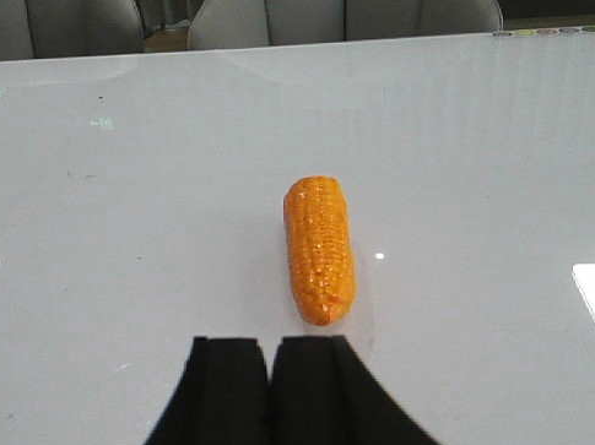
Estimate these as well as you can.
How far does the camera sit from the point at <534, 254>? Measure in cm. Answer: 42 cm
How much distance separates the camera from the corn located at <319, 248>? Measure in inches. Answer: 14 in
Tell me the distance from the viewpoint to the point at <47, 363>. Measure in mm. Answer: 349 mm
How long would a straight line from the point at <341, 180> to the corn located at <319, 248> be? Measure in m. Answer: 0.17 m
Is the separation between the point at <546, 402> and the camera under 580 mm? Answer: yes
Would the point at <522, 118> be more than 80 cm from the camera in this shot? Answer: no
